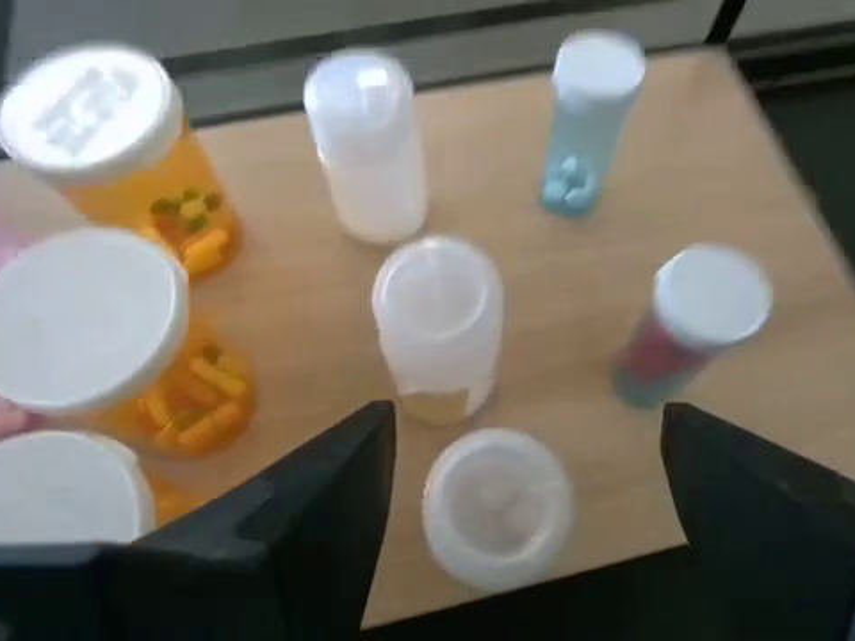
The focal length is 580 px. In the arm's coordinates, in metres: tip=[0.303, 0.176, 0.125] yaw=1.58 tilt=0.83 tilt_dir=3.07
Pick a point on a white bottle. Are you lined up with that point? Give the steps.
White bottle: pixel (357, 88)
Where the gripper would land, going straight down: (520, 449)
Error right in the image ~ -0.045 m
Error up in the image ~ 0.102 m
Image right, in the arm's axes = (cos(yaw), sin(yaw)) = (cos(1.58), sin(1.58)) = (-0.009, 1.000)
Image up, in the arm's axes = (-sin(yaw), cos(yaw)) = (-1.000, -0.009)
Move = error right * image right + error up * image up = -0.045 * (-0.009, 1.000) + 0.102 * (-1.000, -0.009) = (-0.102, -0.046) m
Goal = tip + move = (0.303, 0.176) + (-0.102, -0.046) = (0.201, 0.130) m
Length of the move = sqrt((-0.102)**2 + (-0.046)**2) = 0.112 m
Lined up (within 0.02 m)? 0.112 >= 0.02, so no
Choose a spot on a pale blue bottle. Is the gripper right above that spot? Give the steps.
Pale blue bottle: pixel (599, 70)
Where the gripper would land, going straight down: (520, 449)
Error right in the image ~ 0.026 m
Error up in the image ~ 0.112 m
Image right, in the arm's axes = (cos(yaw), sin(yaw)) = (cos(1.58), sin(1.58)) = (-0.009, 1.000)
Image up, in the arm's axes = (-sin(yaw), cos(yaw)) = (-1.000, -0.009)
Move = error right * image right + error up * image up = 0.026 * (-0.009, 1.000) + 0.112 * (-1.000, -0.009) = (-0.112, 0.025) m
Goal = tip + move = (0.303, 0.176) + (-0.112, 0.025) = (0.191, 0.201) m
Length of the move = sqrt((-0.112)**2 + 0.025**2) = 0.115 m
Lined up (within 0.02 m)? 0.115 >= 0.02, so no
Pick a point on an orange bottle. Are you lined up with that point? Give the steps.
Orange bottle: pixel (91, 125)
Where the gripper would land, going straight down: (520, 449)
Error right in the image ~ -0.111 m
Error up in the image ~ 0.082 m
Image right, in the arm's axes = (cos(yaw), sin(yaw)) = (cos(1.58), sin(1.58)) = (-0.009, 1.000)
Image up, in the arm's axes = (-sin(yaw), cos(yaw)) = (-1.000, -0.009)
Move = error right * image right + error up * image up = -0.111 * (-0.009, 1.000) + 0.082 * (-1.000, -0.009) = (-0.081, -0.112) m
Goal = tip + move = (0.303, 0.176) + (-0.081, -0.112) = (0.222, 0.064) m
Length of the move = sqrt((-0.081)**2 + (-0.112)**2) = 0.138 m
Lined up (within 0.02 m)? 0.138 >= 0.02, so no
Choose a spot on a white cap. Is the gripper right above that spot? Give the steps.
White cap: pixel (79, 310)
Where the gripper would land, going straight down: (520, 449)
Error right in the image ~ -0.099 m
Error up in the image ~ 0.028 m
Image right, in the arm's axes = (cos(yaw), sin(yaw)) = (cos(1.58), sin(1.58)) = (-0.009, 1.000)
Image up, in the arm's axes = (-sin(yaw), cos(yaw)) = (-1.000, -0.009)
Move = error right * image right + error up * image up = -0.099 * (-0.009, 1.000) + 0.028 * (-1.000, -0.009) = (-0.027, -0.099) m
Goal = tip + move = (0.303, 0.176) + (-0.027, -0.099) = (0.276, 0.077) m
Length of the move = sqrt((-0.027)**2 + (-0.099)**2) = 0.103 m
Lined up (within 0.02 m)? 0.103 >= 0.02, so no
